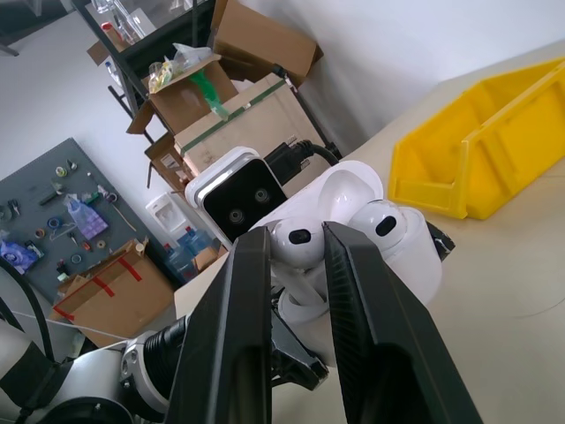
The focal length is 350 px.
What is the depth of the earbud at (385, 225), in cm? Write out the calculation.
True span ≈ 1.6 cm
Edges: (363, 207), (401, 238)
Span in the image = √((401 - 363)² + (238 - 207)²) = 49 px
Depth = focal length × true span / span in the image = 350 × 1.6 / 49 = 11.4 cm
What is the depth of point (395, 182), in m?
0.410
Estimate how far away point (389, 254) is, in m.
0.106
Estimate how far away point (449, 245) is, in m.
0.130
